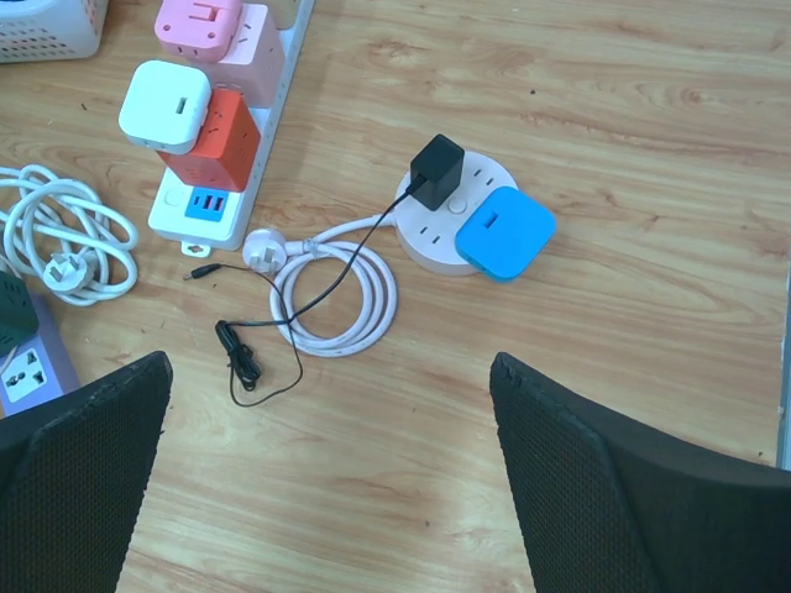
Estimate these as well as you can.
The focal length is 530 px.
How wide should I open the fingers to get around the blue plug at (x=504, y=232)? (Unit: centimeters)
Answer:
5.6 centimeters
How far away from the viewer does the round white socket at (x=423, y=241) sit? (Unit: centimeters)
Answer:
42.0 centimeters
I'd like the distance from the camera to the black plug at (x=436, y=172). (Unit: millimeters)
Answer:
382 millimeters
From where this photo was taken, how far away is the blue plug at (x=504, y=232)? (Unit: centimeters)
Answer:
39.6 centimeters
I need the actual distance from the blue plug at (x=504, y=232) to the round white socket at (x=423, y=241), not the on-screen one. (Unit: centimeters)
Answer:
6.3 centimeters
